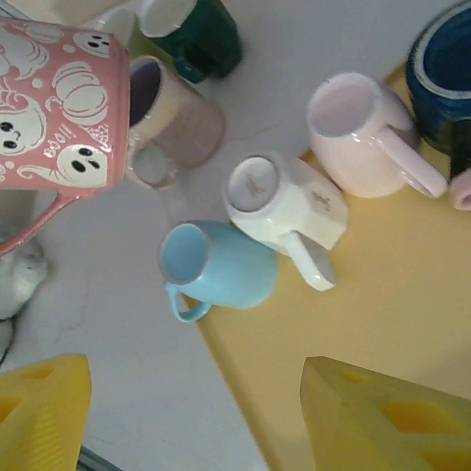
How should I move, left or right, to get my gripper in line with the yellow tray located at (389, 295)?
Right.
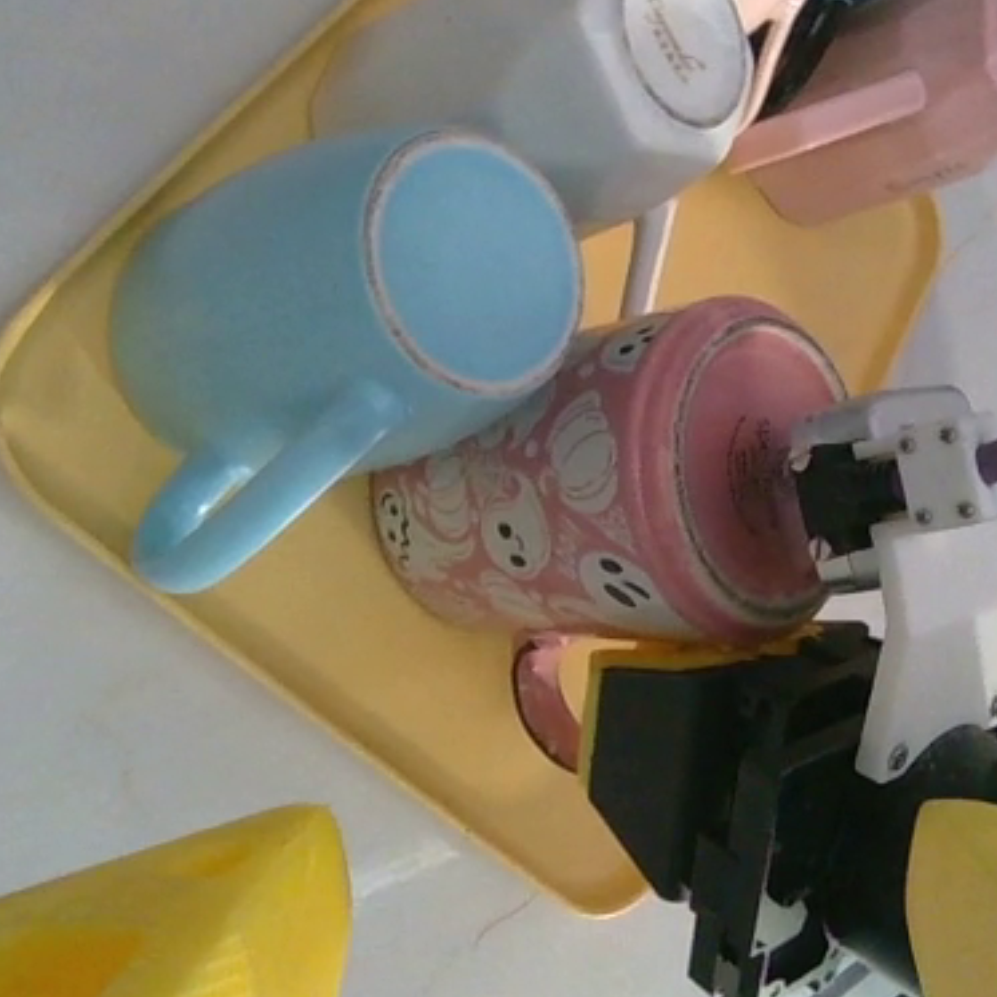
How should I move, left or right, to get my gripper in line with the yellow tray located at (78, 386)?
Left.
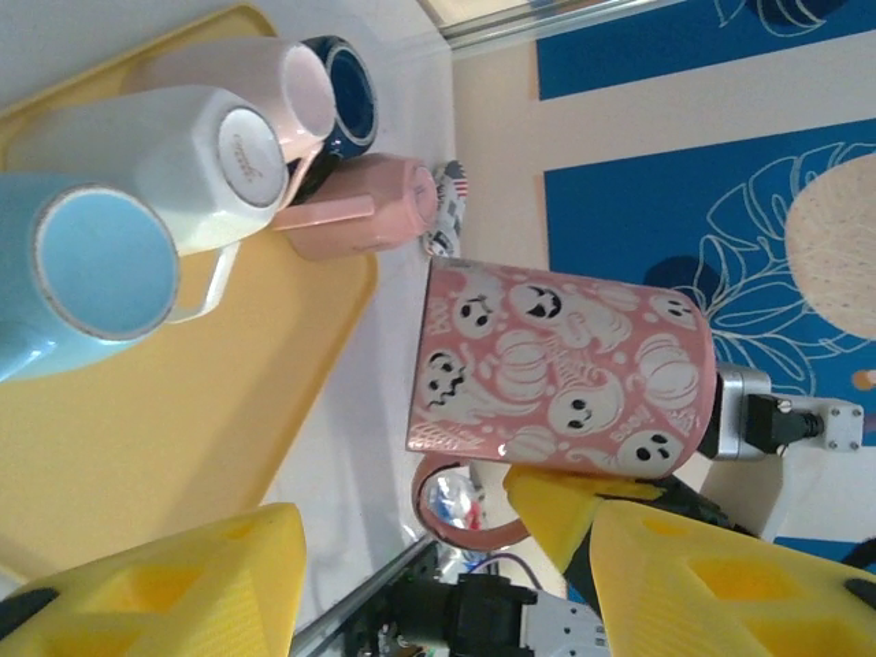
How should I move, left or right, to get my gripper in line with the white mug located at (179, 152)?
Left.
